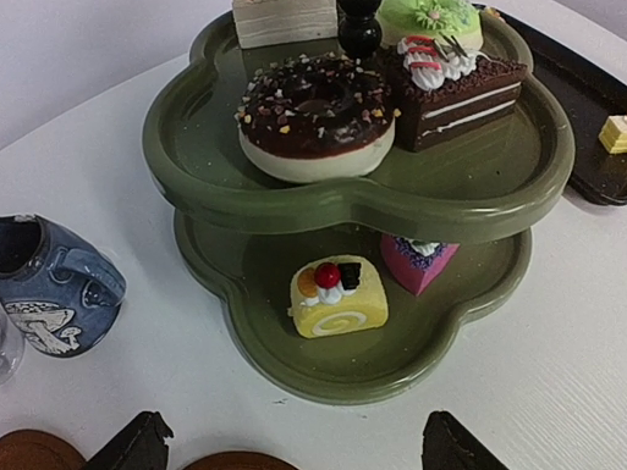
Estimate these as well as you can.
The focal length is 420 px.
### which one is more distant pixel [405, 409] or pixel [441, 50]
pixel [405, 409]

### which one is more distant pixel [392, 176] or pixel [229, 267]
pixel [229, 267]

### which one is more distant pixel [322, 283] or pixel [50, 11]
pixel [50, 11]

